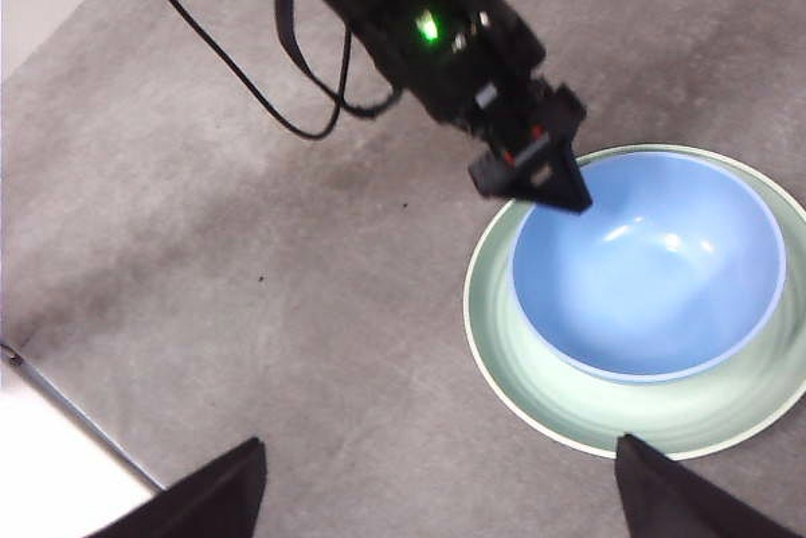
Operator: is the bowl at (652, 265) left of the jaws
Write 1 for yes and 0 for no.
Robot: 0
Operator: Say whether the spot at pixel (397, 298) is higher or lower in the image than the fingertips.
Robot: higher
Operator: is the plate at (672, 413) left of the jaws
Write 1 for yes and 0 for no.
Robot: 0
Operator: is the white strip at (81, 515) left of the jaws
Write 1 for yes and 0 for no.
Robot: 1
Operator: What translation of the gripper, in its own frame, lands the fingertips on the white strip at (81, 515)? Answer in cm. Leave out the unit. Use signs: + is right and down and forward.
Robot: (-24.2, 20.5, 22.8)
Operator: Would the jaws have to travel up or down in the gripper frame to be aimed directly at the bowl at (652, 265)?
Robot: down
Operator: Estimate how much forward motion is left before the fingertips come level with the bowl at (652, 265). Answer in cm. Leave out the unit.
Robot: 25.6
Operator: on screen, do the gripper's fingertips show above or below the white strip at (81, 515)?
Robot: above
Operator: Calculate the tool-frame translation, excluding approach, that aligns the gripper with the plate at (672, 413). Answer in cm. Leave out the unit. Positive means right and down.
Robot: (12.6, 10.0)
